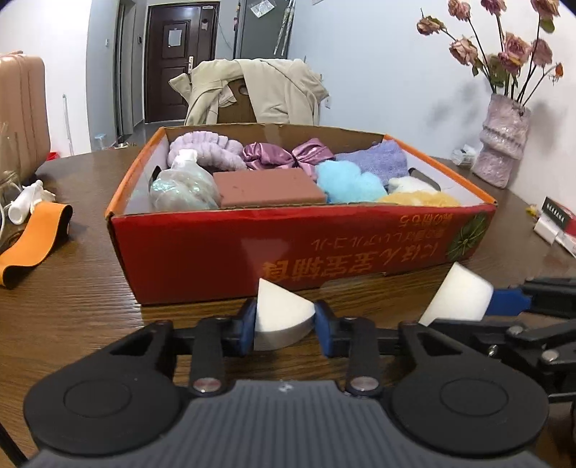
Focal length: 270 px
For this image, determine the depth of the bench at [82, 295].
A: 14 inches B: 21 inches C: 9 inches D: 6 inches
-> D
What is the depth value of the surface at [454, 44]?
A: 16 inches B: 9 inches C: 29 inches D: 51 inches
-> A
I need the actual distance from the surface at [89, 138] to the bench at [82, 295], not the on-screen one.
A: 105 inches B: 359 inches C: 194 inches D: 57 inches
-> A
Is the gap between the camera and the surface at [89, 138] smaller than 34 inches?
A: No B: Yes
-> A
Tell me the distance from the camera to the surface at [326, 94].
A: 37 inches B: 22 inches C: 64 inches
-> A
